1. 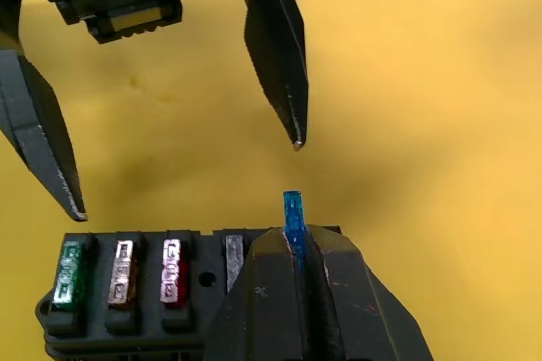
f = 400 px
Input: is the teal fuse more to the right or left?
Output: left
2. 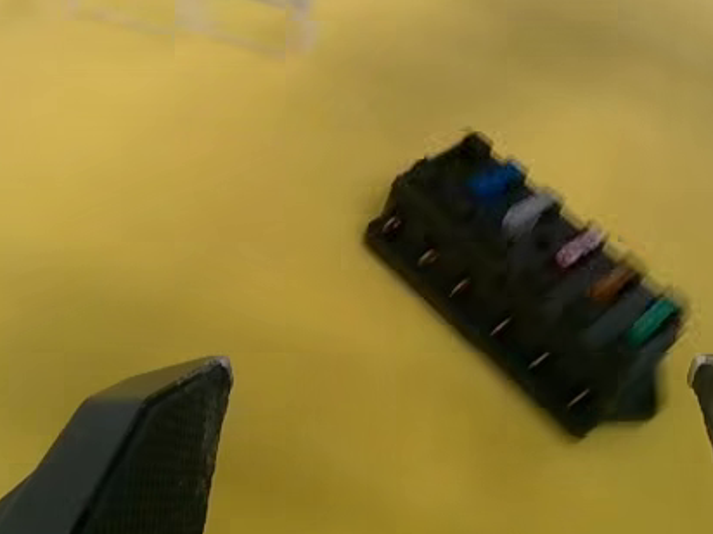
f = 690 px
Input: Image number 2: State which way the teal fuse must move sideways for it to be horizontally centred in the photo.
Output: left
